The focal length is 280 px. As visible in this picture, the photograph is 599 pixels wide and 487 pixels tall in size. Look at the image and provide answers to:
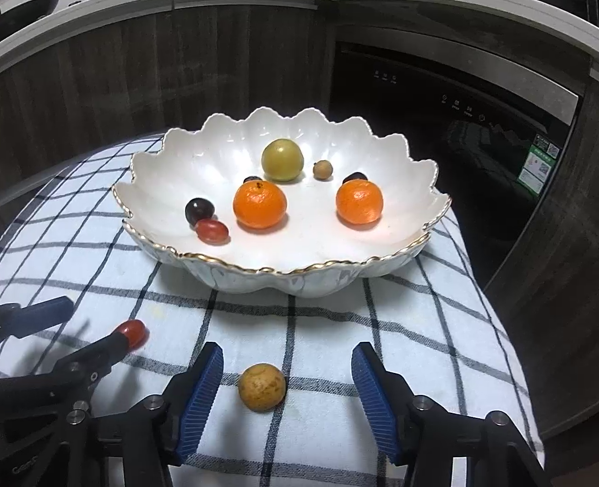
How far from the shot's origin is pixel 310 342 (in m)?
0.18

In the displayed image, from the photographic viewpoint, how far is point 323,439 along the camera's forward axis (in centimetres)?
12.9

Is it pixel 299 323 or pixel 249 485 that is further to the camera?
pixel 299 323

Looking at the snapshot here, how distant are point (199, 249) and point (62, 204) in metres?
0.26

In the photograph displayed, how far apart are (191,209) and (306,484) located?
0.749ft

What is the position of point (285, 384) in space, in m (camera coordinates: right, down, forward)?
(-0.007, 0.077, 0.141)

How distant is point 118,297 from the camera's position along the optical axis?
19.3cm

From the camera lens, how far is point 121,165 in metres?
0.36

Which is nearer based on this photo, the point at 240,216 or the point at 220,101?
the point at 240,216

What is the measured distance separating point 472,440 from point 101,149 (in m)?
0.80

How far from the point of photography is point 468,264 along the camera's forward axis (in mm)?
252

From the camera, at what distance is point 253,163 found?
0.34 m

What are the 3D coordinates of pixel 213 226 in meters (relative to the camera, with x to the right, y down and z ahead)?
(-0.071, -0.015, 0.228)

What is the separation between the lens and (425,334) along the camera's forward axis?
0.597ft

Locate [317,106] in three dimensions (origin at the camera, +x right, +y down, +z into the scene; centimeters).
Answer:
(5.7, -40.9, 77.3)

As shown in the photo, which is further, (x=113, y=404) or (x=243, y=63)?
(x=243, y=63)

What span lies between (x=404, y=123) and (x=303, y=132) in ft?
1.00

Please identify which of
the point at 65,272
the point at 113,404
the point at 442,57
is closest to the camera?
the point at 113,404

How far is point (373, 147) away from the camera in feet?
1.01

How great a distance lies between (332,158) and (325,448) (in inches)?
11.95

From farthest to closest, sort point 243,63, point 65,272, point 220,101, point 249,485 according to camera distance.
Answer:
1. point 220,101
2. point 243,63
3. point 65,272
4. point 249,485

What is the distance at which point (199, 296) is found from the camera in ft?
0.67

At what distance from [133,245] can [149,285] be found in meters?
0.06
